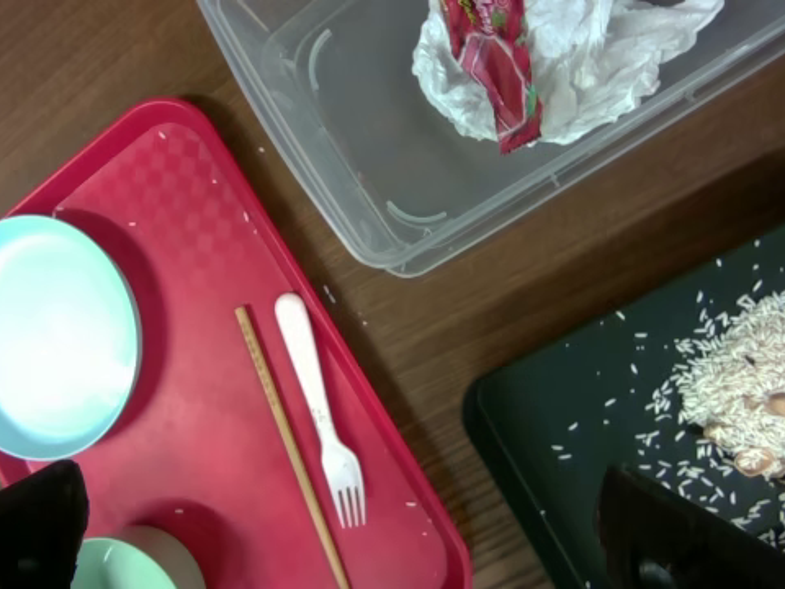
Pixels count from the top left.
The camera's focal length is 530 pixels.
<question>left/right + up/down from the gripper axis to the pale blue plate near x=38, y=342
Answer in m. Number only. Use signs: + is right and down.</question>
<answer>-0.240, 0.138</answer>
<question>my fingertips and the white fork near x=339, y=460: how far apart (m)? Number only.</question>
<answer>0.273</answer>
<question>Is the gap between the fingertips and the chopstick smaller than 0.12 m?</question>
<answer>no</answer>
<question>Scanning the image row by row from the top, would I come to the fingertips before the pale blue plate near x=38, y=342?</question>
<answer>no</answer>
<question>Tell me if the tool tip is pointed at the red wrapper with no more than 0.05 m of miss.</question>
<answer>no</answer>
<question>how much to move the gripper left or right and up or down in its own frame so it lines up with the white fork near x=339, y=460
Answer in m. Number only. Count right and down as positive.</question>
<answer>-0.002, 0.179</answer>
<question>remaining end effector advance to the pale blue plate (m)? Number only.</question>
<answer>0.289</answer>
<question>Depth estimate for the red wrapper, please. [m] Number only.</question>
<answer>0.293</answer>
